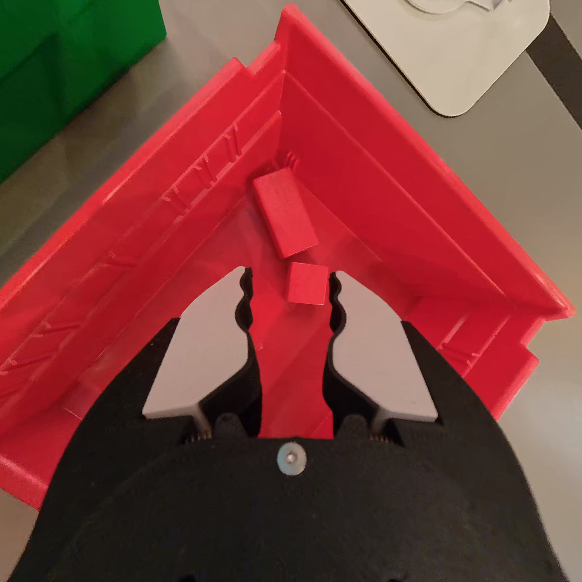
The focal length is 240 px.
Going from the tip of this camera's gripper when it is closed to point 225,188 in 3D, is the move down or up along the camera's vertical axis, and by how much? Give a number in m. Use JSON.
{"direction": "up", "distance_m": 0.061}

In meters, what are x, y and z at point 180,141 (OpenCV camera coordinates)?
(-0.050, -0.067, 0.109)

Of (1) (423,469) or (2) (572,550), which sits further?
(2) (572,550)

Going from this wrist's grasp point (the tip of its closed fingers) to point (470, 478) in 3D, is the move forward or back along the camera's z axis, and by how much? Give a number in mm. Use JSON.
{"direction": "back", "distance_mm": 93}

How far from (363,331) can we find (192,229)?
5.55 inches

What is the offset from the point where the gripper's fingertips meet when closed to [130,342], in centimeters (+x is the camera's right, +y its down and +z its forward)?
(-12.9, 5.1, 5.2)

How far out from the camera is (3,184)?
181 mm

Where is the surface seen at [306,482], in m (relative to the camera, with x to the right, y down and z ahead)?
(0.003, 0.036, 0.046)

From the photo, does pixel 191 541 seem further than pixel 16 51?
No

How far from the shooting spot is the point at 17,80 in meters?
0.140

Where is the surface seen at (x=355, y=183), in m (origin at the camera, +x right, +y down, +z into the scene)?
(0.044, -0.074, 0.167)

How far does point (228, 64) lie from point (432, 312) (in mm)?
213

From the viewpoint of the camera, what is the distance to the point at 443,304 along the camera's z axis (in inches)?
8.05

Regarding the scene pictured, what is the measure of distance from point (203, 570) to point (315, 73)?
0.176 m

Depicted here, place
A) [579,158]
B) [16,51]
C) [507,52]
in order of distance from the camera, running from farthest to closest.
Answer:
1. [579,158]
2. [507,52]
3. [16,51]

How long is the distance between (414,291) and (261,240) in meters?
0.148

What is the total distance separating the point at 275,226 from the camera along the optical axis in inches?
7.06

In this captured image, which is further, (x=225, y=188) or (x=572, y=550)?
(x=572, y=550)

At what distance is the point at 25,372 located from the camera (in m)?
0.133

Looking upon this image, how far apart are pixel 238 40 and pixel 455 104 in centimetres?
20.2

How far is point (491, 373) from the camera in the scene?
14.4 centimetres

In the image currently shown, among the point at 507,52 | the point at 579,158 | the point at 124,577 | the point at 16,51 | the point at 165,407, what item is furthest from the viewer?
the point at 579,158

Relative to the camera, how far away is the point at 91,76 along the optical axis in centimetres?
17.1

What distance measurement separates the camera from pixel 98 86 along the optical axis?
7.10 inches

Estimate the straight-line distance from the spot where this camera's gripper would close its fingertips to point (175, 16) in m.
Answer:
0.233

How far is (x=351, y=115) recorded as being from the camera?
12.8cm

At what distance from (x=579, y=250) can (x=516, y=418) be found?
0.621 feet
